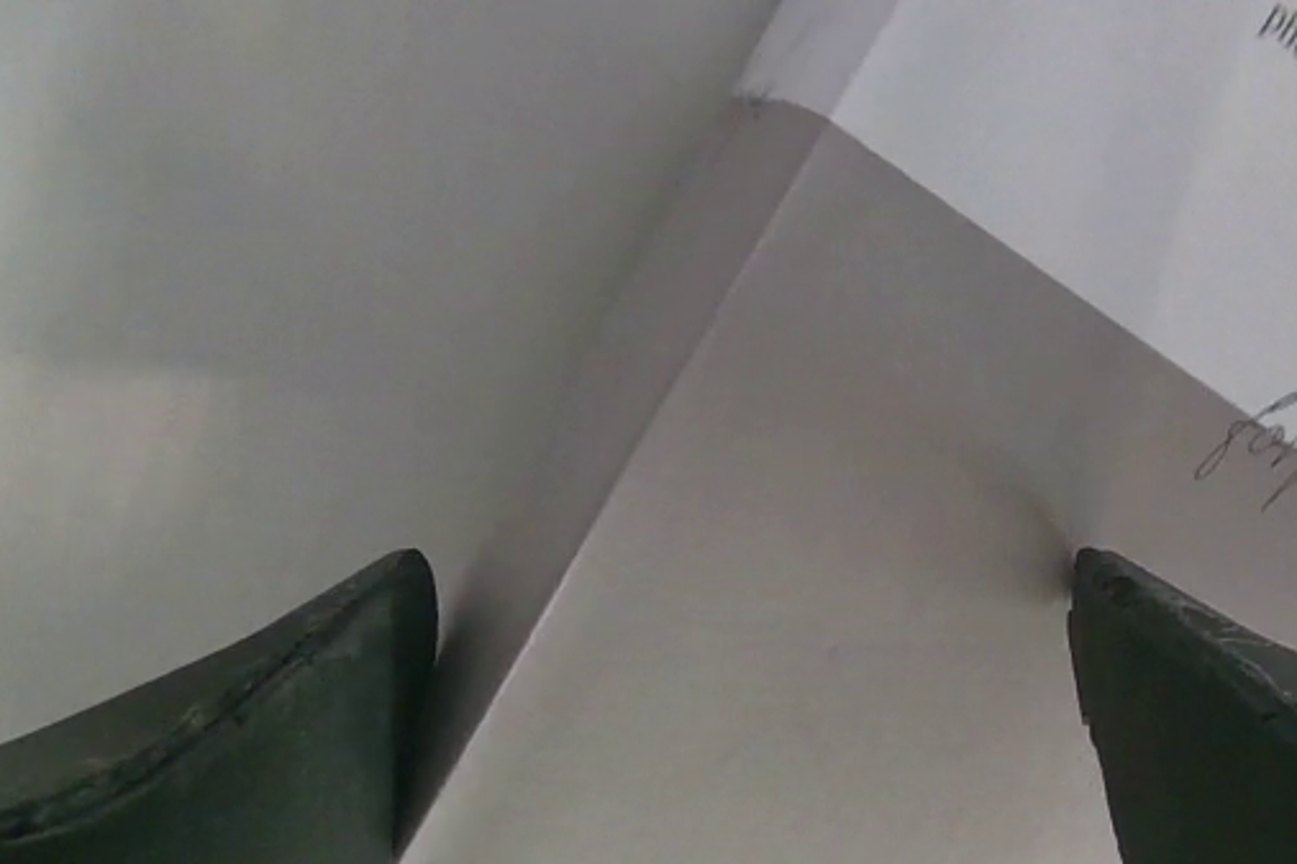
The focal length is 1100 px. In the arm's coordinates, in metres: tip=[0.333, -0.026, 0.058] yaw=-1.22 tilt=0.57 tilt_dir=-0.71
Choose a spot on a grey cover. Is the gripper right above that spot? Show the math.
Grey cover: pixel (957, 593)
Going straight down, the gripper lands at: (755, 571)
Gap right in the picture ≈ 0.025 m
Gap up in the picture ≈ -0.006 m
Picture right, in the arm's axes = (cos(yaw), sin(yaw)) = (cos(-1.22), sin(-1.22)) = (0.344, -0.939)
Picture up, in the arm's axes = (-sin(yaw), cos(yaw)) = (0.939, 0.344)
Move = gap right * picture right + gap up * picture up = 0.025 * (0.344, -0.939) + (-0.006) * (0.939, 0.344) = (0.003, -0.026) m
Goal = tip + move = (0.333, -0.026) + (0.003, -0.026) = (0.336, -0.052) m
Length of the move = sqrt(0.003^2 + (-0.026)^2) = 0.026 m
Lined up (within 0.02 m)? 0.026 >= 0.02, so no
